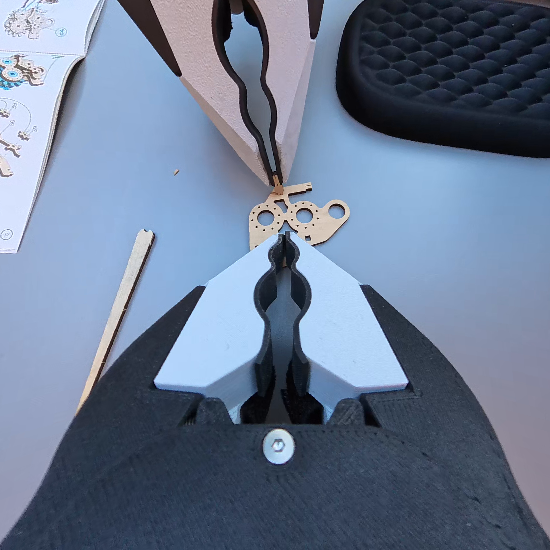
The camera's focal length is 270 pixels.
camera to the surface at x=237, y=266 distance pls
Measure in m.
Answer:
0.107m
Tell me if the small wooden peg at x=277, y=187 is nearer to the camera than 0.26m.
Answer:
yes
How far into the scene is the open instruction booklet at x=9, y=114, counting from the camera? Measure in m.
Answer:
0.176m
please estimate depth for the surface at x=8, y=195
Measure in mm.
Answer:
167mm
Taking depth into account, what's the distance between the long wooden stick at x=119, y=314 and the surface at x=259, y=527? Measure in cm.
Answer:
13.1cm
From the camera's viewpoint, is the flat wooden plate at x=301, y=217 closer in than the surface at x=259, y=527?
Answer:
no
